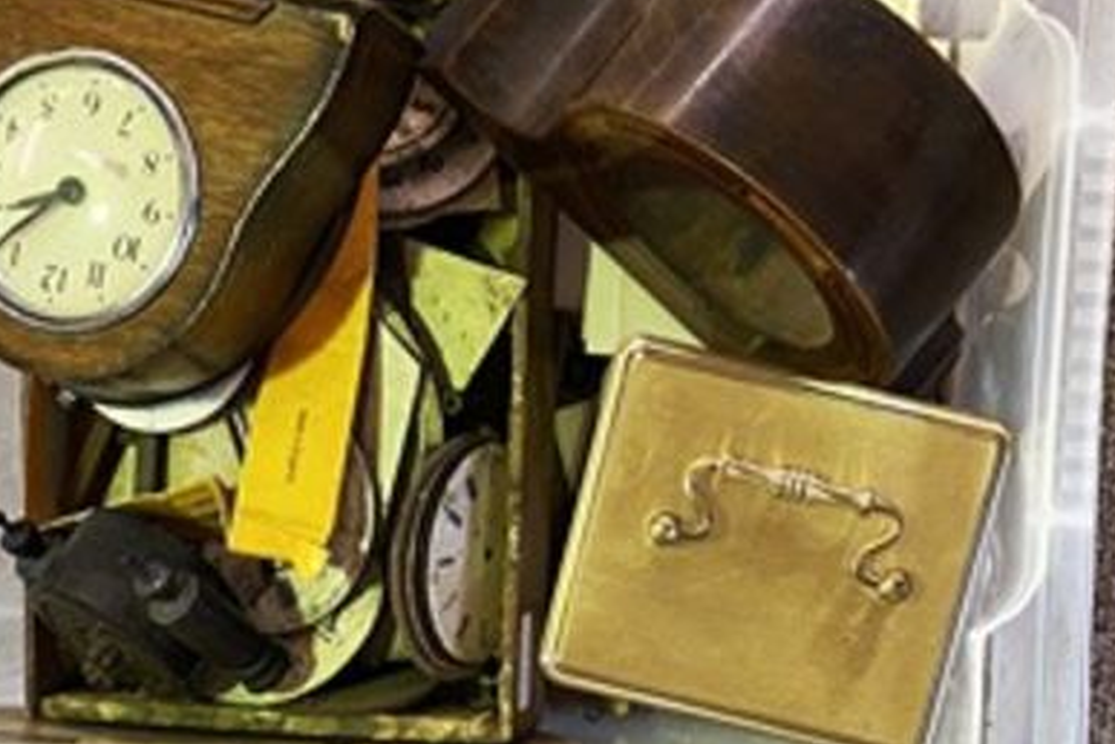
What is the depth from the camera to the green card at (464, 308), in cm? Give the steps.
Edge pixels: (498, 267), (456, 391)
True span across the line of sight ~ 4.5 cm
Span in the image = sqrt((498 - 456)**2 + (391 - 267)**2) = 131 px
Focal length ~ 2370 px
Distance = focal length * true span / span in the image = 2370 * 4.5 / 131 = 81.4 cm
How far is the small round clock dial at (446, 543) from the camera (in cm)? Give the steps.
Edge pixels: (452, 440), (441, 680)
True span across the line of sight ~ 8.2 cm
Span in the image = sqrt((452 - 441)**2 + (680 - 440)**2) = 240 px
Distance = focal length * true span / span in the image = 2370 * 8.2 / 240 = 81.0 cm
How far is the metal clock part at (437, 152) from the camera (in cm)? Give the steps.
Edge pixels: (420, 77), (420, 223)
True span across the line of sight ~ 5.0 cm
Span in the image = 223 - 77 = 146 px
Distance = focal length * true span / span in the image = 2370 * 5.0 / 146 = 81.2 cm
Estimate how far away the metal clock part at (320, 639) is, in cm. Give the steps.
Edge pixels: (222, 701), (384, 597)
True span across the line of sight ~ 6.7 cm
Span in the image = sqrt((384 - 222)**2 + (701 - 597)**2) = 193 px
Distance = focal length * true span / span in the image = 2370 * 6.7 / 193 = 82.3 cm
